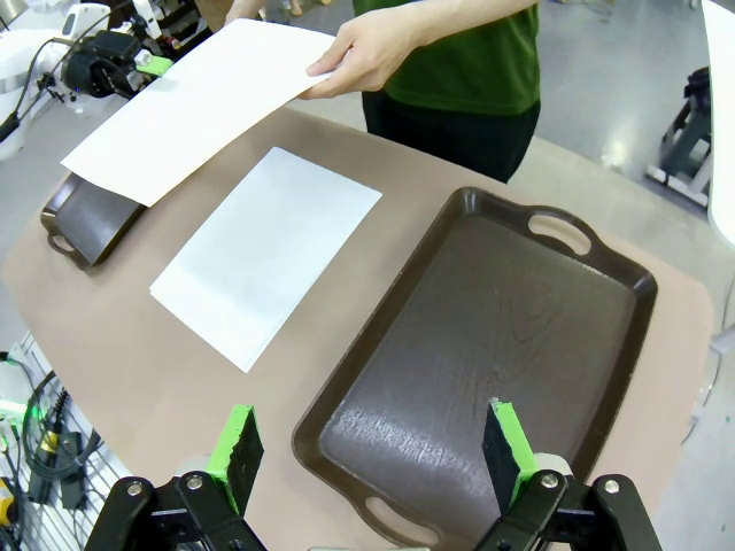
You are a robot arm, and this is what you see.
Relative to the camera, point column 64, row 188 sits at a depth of 0.670 meters.
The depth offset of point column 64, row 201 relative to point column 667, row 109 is -1.050 meters.
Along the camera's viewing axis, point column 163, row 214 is 0.605 meters out.
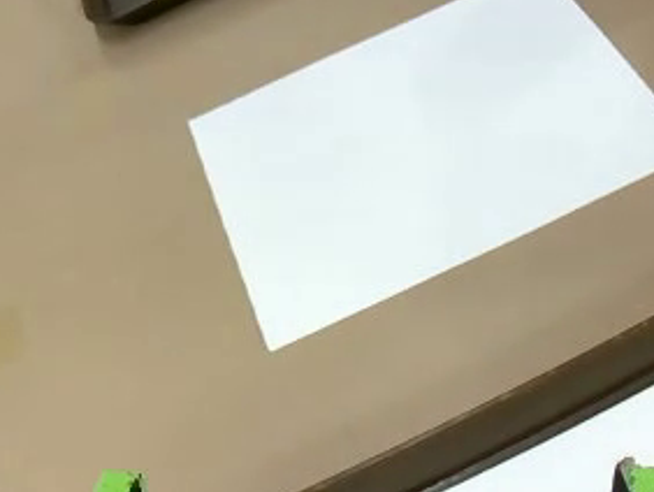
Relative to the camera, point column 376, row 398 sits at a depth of 0.459 meters.
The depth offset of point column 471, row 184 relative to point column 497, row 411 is 0.105 meters.
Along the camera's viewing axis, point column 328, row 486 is 0.407 meters out.
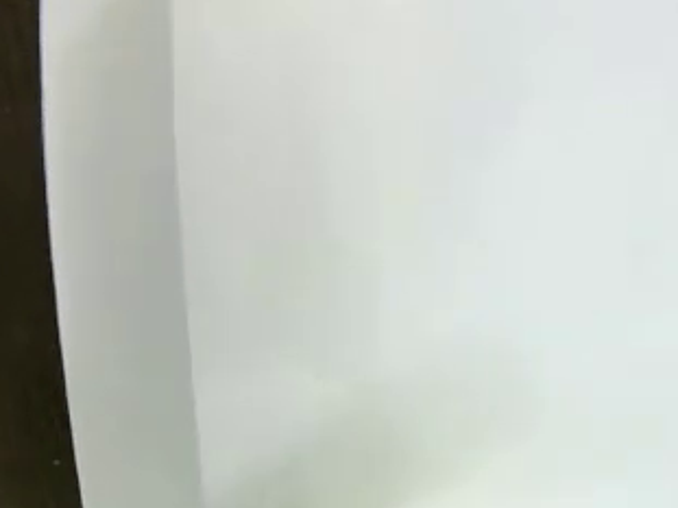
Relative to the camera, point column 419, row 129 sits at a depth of 0.185 meters.
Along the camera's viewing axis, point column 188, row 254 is 0.179 meters out.
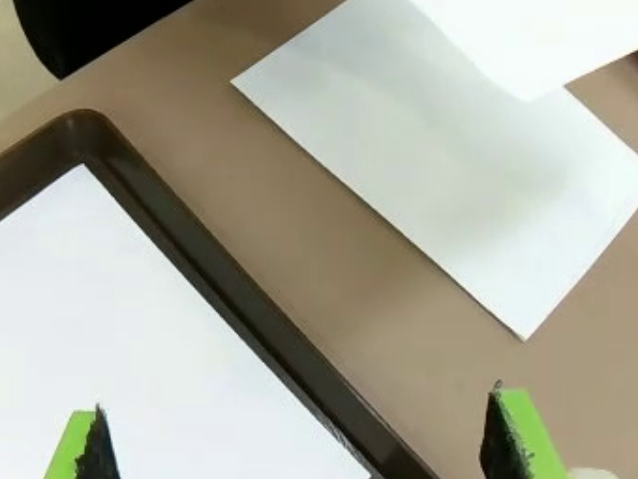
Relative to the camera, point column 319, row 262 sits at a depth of 0.472 meters.
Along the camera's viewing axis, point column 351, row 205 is 0.493 meters out.
